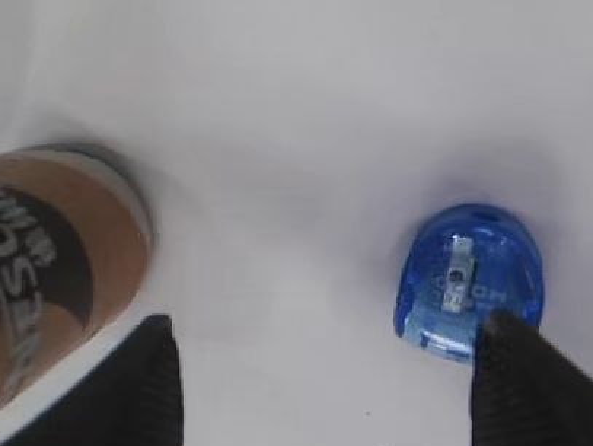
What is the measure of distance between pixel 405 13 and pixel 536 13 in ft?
0.107

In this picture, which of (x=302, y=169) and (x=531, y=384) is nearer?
(x=531, y=384)

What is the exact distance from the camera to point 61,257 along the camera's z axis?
0.577 feet

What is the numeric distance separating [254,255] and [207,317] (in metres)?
0.026

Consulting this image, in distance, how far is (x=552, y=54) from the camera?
173 millimetres

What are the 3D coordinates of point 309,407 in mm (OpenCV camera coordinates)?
(4, 56, 222)

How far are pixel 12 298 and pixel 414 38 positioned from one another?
0.114 m

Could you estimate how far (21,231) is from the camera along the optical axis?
0.554 feet

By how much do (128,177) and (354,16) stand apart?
84 mm

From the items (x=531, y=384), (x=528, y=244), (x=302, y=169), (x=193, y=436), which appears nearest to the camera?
(x=531, y=384)

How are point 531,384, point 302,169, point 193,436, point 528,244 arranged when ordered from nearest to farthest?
point 531,384 < point 528,244 < point 302,169 < point 193,436

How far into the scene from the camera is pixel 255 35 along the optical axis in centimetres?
19.5

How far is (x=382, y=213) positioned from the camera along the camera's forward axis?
0.649 feet

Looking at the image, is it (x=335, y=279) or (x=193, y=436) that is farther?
(x=193, y=436)

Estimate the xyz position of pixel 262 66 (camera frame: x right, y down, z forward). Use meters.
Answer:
(-0.009, -0.043, 0.197)

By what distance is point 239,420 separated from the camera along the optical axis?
0.231m

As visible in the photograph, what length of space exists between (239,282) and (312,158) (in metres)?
0.045

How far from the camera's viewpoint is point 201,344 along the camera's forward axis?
8.94 inches

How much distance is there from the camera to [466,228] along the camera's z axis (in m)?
0.175

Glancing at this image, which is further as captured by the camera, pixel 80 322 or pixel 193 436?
pixel 193 436

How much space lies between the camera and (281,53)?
194mm

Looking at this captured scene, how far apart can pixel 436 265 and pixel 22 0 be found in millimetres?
143

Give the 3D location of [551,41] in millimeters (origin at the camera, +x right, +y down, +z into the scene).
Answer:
(63, -45, 173)
